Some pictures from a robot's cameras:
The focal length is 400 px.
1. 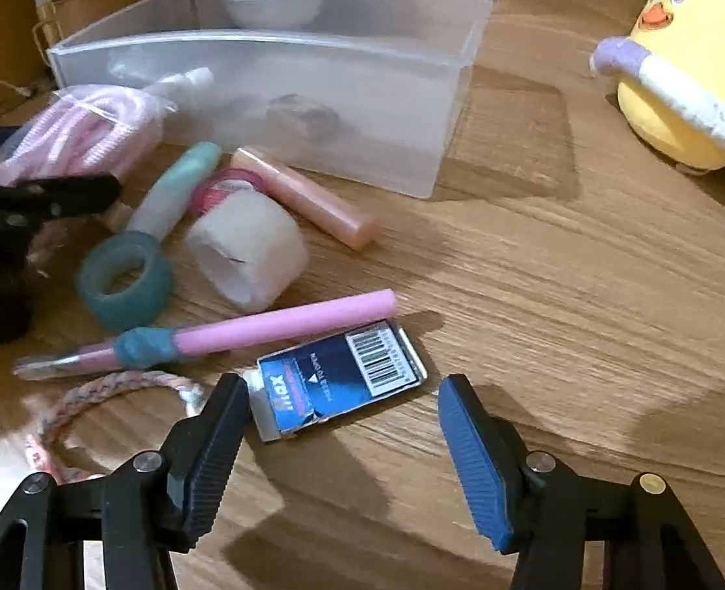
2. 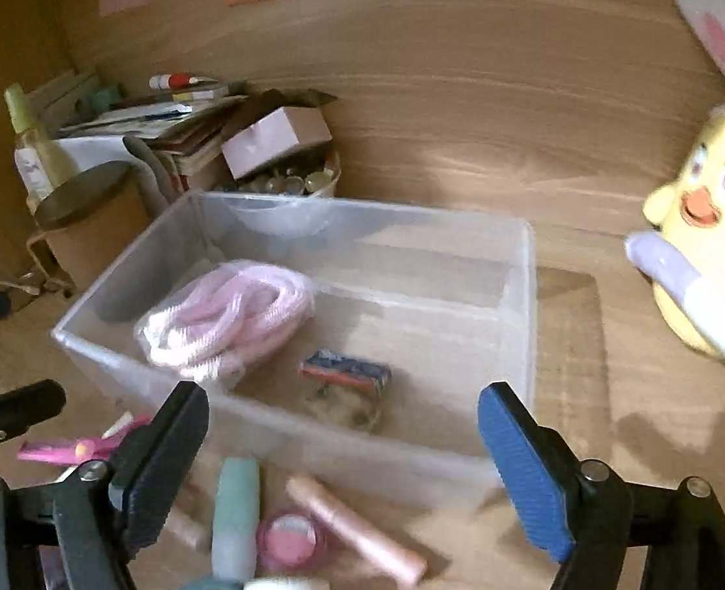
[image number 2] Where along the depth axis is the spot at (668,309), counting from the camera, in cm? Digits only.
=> 22.0
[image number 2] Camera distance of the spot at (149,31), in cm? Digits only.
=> 31.8
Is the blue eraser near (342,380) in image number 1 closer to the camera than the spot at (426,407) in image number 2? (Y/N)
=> Y
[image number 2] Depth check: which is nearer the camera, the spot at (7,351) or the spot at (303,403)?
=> spot at (303,403)
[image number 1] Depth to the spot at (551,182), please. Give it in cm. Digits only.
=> 20.1
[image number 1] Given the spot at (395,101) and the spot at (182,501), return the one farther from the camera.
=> spot at (395,101)
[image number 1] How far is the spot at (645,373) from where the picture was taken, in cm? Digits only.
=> 13.1
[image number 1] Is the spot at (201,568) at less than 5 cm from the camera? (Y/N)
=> N
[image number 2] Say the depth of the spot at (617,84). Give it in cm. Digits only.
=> 23.8
